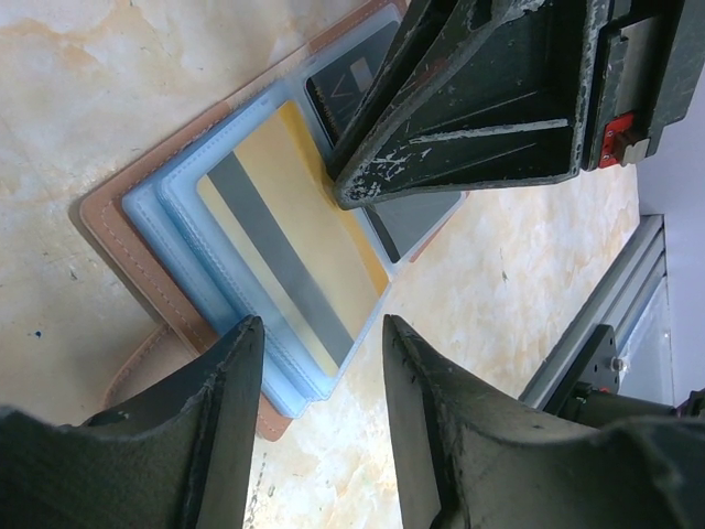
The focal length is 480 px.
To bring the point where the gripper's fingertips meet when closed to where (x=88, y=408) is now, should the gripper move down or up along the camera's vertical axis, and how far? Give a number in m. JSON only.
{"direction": "down", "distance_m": 0.020}

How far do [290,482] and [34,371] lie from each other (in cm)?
10.3

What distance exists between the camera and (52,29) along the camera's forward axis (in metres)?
0.114

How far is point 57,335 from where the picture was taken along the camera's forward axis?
0.119m

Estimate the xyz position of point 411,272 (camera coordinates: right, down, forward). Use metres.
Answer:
(0.027, 0.004, 0.229)

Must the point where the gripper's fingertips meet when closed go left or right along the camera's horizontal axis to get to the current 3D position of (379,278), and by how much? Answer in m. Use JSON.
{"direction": "right", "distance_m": 0.021}

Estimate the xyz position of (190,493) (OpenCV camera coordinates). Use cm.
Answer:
(-2.3, 3.2, 6.5)

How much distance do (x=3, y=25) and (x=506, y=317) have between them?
27.8 cm

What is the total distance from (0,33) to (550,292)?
33.9cm

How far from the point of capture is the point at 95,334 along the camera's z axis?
4.94 inches

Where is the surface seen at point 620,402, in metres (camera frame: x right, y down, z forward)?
(0.186, 0.096, 0.342)

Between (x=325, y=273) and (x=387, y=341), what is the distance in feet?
0.154

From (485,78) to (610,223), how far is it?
0.354m

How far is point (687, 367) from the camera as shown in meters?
0.626

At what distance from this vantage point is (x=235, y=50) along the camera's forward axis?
153 millimetres

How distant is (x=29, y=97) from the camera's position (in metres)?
0.111

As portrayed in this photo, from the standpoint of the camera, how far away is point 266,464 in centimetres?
17.1

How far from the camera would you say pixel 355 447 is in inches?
8.10

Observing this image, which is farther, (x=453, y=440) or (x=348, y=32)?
(x=348, y=32)

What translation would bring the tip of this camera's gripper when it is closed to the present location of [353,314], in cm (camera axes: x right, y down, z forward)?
(1.0, 0.0, 3.4)

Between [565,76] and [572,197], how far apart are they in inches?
10.16

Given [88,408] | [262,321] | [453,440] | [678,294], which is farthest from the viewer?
[678,294]

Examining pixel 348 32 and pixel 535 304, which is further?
pixel 535 304

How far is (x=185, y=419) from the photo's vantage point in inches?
2.74

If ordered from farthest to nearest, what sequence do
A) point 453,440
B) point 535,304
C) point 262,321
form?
point 535,304
point 262,321
point 453,440

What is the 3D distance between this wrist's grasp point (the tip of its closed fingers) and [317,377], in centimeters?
2.7

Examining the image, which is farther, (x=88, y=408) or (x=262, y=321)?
(x=262, y=321)
